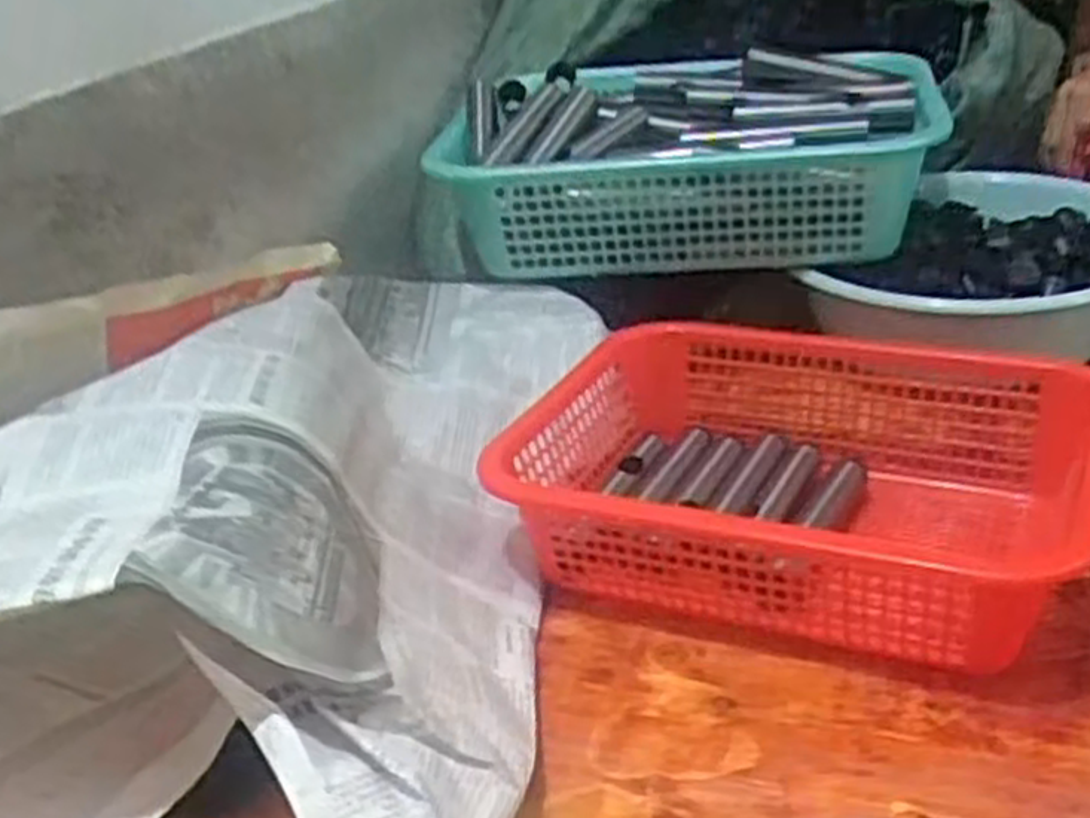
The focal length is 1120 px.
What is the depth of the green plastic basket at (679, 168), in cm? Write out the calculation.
Endpoints: (420, 158), (952, 131)
Actual span ≈ 40.6 cm
Span in the image = √((952 − 420)² + (158 − 131)²) = 533 px
Distance = focal length × actual span ÷ span in the image = 1120 × 40.6 ÷ 533 = 85.3 cm
